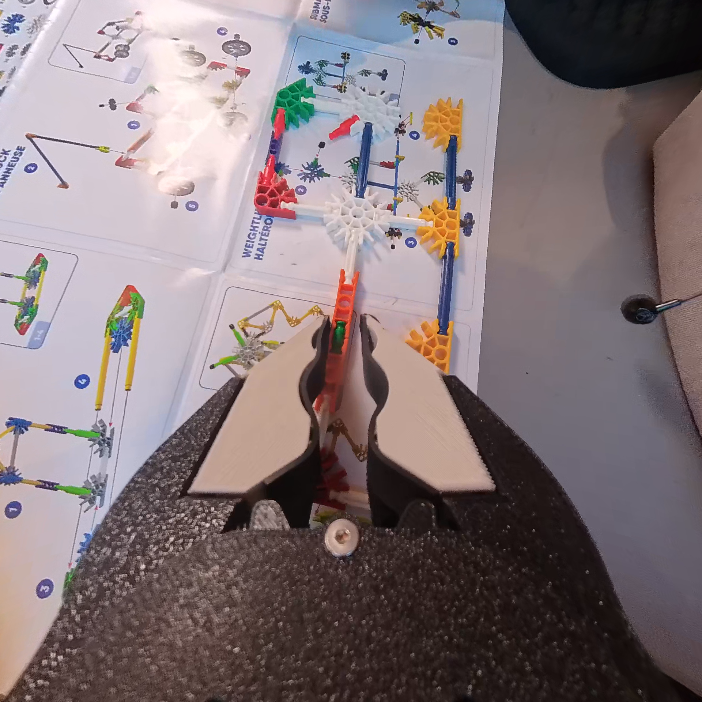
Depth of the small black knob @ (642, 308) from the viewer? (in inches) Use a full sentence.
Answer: The distance from the camera to the small black knob @ (642, 308) is 6.6 in.
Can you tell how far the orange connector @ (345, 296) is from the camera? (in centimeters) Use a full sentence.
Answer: The distance from the camera to the orange connector @ (345, 296) is 15.3 cm.
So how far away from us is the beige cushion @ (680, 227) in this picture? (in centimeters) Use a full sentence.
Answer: The beige cushion @ (680, 227) has a depth from the camera of 16.3 cm.
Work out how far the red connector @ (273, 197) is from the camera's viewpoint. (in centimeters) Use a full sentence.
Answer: From the lens, the red connector @ (273, 197) is about 17.2 cm away.
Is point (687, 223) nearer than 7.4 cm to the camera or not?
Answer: no
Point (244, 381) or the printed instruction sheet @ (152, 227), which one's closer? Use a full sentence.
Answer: Between the printed instruction sheet @ (152, 227) and point (244, 381), the one closer to the camera is point (244, 381).
